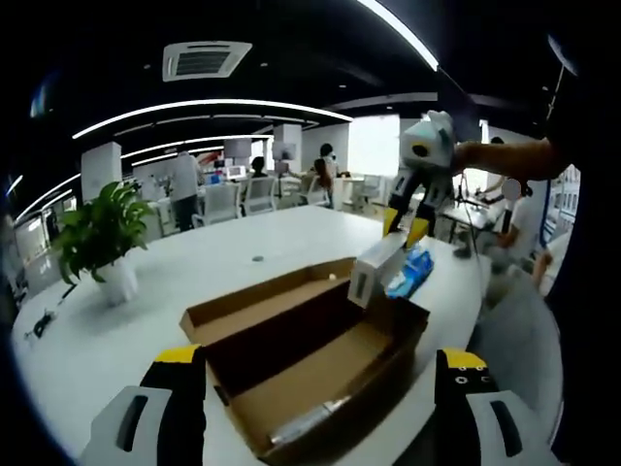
Let me know the depth of the spot at pixel (246, 191). About 7.9 feet
Can you tell how far the spot at pixel (262, 251) is from the camera? About 2.3 feet
Is the spot at pixel (354, 205) out past 6 feet from the camera? Return a boolean. True
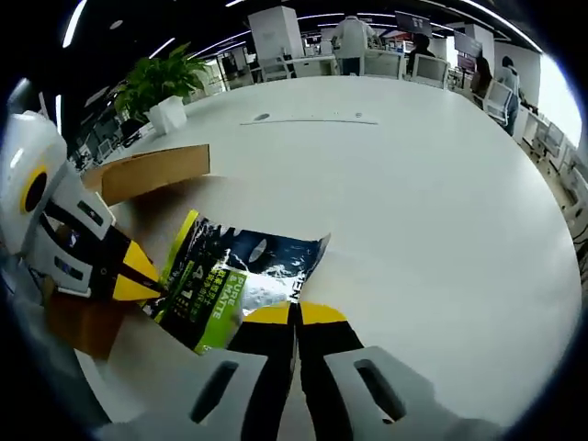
Let me know the depth of the spot at pixel (406, 220). About 0.5 feet
Can you tell how far the spot at pixel (256, 212) is from the camera? About 0.6 feet
Is the spot at pixel (305, 138) out past 1.3 feet from the camera? Return a boolean. False
